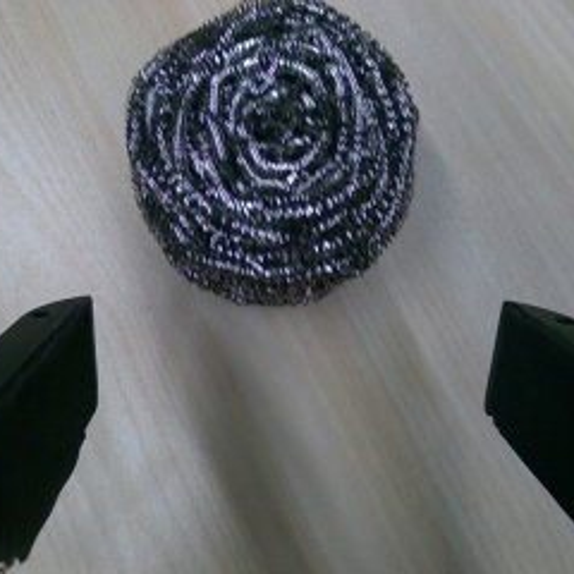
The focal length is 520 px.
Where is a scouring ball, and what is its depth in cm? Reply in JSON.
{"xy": [273, 154], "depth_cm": 9.5}
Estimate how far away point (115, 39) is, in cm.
13.9
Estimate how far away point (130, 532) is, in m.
0.13
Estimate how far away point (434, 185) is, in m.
0.13
